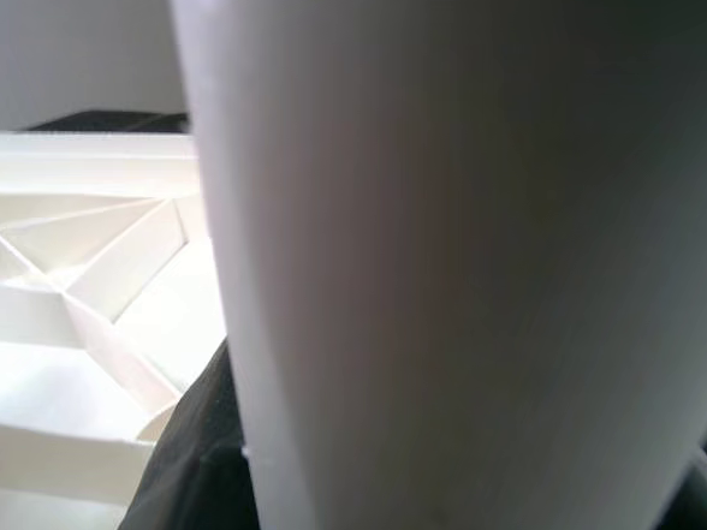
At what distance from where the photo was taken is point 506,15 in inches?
1.80

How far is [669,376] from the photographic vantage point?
61mm

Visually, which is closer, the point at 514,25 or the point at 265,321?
the point at 514,25

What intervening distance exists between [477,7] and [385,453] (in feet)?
0.17

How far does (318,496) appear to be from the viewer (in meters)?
0.07

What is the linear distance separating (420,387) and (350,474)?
0.02 metres

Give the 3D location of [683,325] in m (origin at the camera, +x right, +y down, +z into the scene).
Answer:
(0.040, 0.007, 0.058)

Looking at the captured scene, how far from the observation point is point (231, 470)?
0.07 meters

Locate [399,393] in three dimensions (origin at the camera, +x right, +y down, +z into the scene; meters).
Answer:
(0.006, 0.016, 0.061)

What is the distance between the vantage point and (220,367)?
7.8cm

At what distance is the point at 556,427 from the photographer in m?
0.06

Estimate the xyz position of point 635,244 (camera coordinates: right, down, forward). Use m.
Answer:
(0.031, -0.002, 0.053)

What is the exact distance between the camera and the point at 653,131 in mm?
48

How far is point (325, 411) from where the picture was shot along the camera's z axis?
6.5 cm

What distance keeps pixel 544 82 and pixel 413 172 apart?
0.02 metres

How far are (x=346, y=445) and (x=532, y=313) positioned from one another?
0.03m

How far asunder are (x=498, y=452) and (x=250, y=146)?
4.9cm

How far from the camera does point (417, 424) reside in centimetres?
6.2

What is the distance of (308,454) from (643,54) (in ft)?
0.20
